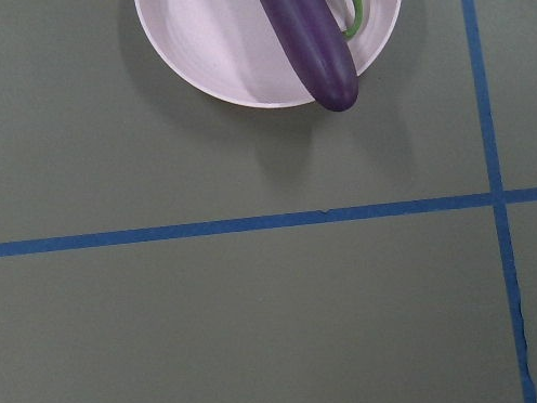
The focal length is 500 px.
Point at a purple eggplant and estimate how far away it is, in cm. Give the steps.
Pixel: (310, 36)
Endpoints: (286, 52), (336, 27)
Size in the image = √((336 - 286)² + (52 - 27)²) = 56 px
Actual size ≈ 3.8 cm
Depth = focal length × actual size / size in the image = 500 × 3.8 / 56 = 33.9 cm
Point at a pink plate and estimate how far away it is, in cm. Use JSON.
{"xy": [209, 28], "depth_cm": 39.2}
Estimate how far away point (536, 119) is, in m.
0.396
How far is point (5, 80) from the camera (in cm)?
39.2
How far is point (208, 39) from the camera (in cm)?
39.1
